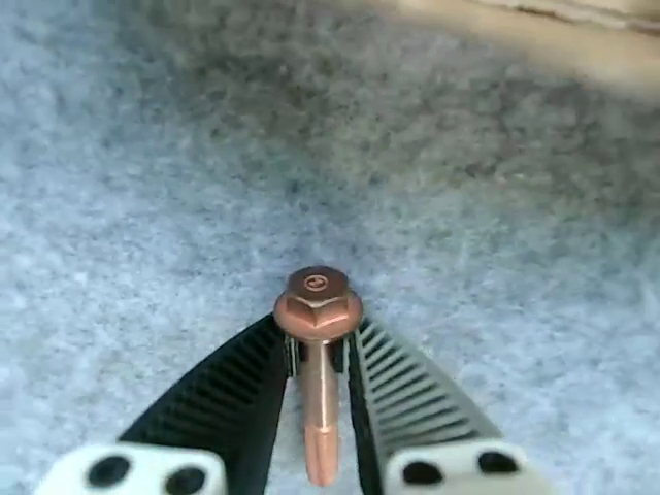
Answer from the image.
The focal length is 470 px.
What's the camera depth reading for the copper bolt at (319,351)?
Options: 11 centimetres | 5 centimetres
=> 11 centimetres
Determine the distance from the copper bolt at (319,351) to point (484,120).
Options: 12 centimetres | 2 centimetres | 3 centimetres | 6 centimetres
=> 6 centimetres
Could you estimate how far point (99,232) is from the camera?
Options: 5 centimetres | 10 centimetres | 2 centimetres | 3 centimetres
=> 10 centimetres
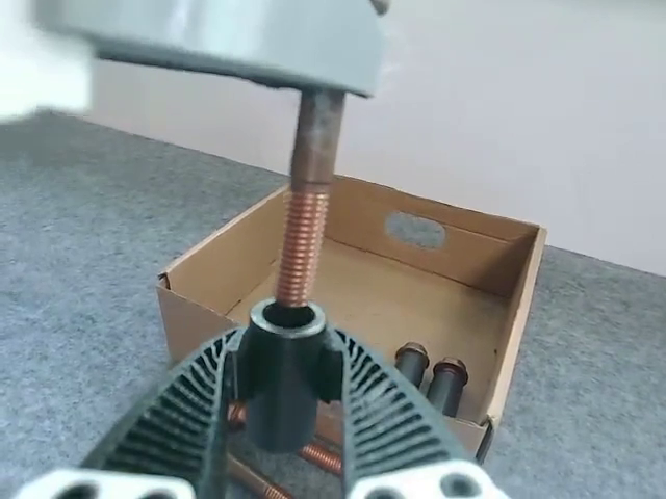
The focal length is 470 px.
What's the camera depth reading for the black sleeve at (278,391)?
Options: 12 centimetres | 8 centimetres
=> 12 centimetres
Determine the distance from point (423,336) to the black sleeve at (278,391).
Options: 22 centimetres | 14 centimetres | 35 centimetres
=> 22 centimetres
Could you estimate how far point (423,336) is from the camera?
Options: 32 centimetres | 52 centimetres | 20 centimetres
=> 32 centimetres
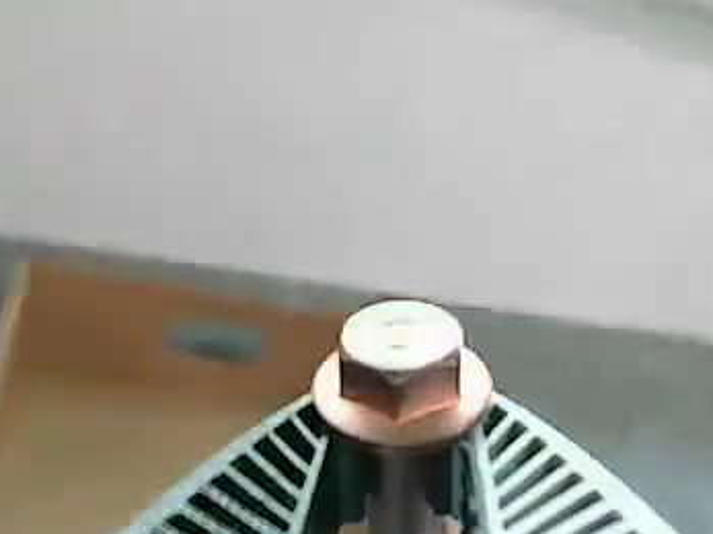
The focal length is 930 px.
What's the camera depth reading for point (426,471)?
Options: 49 centimetres | 24 centimetres | 6 centimetres | 12 centimetres
=> 12 centimetres
Determine the distance from point (426,471) to point (83,325).
Options: 56 centimetres | 17 centimetres | 31 centimetres | 102 centimetres
=> 31 centimetres
Could you estimate how far point (194,42) is from the camera?
Options: 21 centimetres | 43 centimetres
=> 43 centimetres
